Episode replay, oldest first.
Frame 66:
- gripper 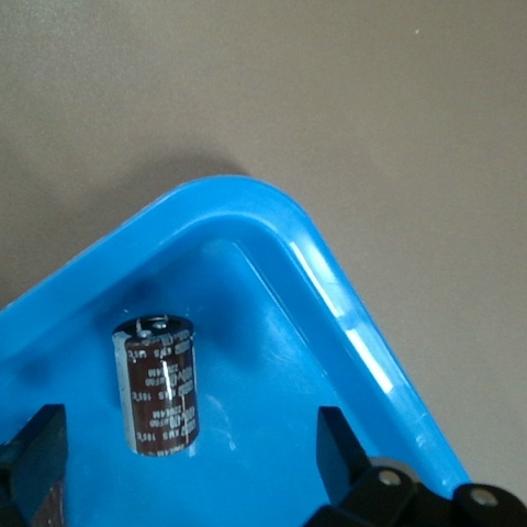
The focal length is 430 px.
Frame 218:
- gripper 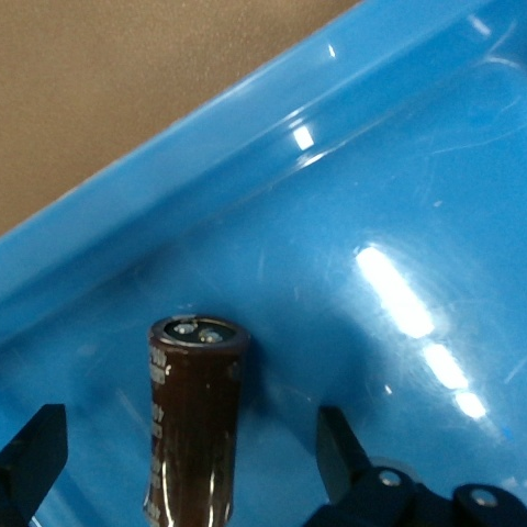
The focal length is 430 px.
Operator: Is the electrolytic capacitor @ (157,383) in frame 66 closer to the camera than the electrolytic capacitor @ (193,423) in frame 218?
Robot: Nope.
